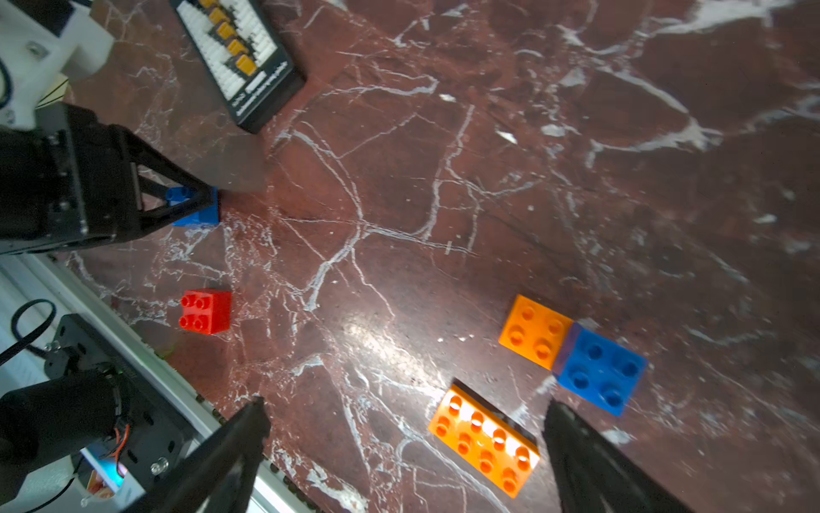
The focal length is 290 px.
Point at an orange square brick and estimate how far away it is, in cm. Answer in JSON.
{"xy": [534, 330], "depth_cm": 17.7}
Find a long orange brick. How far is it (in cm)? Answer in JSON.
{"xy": [485, 443], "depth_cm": 18.5}
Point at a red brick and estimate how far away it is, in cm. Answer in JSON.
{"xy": [206, 311], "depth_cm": 23.9}
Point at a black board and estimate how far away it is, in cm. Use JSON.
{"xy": [242, 58], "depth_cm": 23.3}
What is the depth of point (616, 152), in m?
0.175
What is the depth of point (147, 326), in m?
0.284
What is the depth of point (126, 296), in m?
0.294
